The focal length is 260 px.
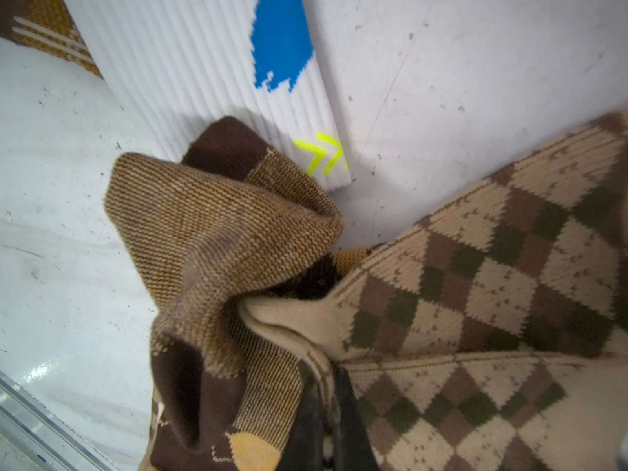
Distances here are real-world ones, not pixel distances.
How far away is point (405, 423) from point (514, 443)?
4.5cm

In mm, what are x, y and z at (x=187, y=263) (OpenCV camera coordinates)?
(-42, 9, 89)

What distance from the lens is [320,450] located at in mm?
65

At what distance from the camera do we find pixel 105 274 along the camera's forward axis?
0.551 ft

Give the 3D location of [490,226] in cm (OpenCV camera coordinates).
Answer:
(6.3, -0.3, 9.1)

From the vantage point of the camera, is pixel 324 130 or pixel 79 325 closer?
pixel 324 130

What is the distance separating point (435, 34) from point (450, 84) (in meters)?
0.018

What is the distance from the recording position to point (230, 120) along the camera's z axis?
104 mm

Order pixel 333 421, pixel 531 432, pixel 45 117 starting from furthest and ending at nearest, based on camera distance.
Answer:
pixel 45 117 → pixel 531 432 → pixel 333 421

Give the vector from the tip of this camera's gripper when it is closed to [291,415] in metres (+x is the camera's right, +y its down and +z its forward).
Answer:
(-0.014, 0.019, 0.015)

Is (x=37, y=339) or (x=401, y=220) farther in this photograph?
(x=37, y=339)

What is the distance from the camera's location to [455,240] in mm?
93

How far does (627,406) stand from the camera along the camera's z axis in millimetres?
93

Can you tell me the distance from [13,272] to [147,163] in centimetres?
19.0

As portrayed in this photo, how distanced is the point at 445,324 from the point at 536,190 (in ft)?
0.175

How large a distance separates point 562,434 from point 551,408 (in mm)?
12

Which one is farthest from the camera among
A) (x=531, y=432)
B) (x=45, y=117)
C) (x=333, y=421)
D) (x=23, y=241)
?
(x=23, y=241)

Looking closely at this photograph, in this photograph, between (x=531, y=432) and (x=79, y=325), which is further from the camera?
(x=79, y=325)

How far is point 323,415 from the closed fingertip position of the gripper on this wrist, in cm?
2.0

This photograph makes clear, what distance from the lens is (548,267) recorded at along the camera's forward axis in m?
0.092

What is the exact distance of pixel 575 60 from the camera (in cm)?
8.5

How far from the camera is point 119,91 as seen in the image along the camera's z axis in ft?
0.374

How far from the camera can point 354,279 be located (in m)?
0.088

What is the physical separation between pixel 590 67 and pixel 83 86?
0.225 metres

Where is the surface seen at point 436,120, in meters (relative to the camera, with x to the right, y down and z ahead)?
(0.048, -0.042, 0.100)

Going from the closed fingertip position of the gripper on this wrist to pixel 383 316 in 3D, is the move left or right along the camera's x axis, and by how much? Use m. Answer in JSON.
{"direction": "right", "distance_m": 0.020}

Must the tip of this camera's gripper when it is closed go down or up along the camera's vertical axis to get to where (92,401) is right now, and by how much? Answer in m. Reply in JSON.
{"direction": "down", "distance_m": 0.062}
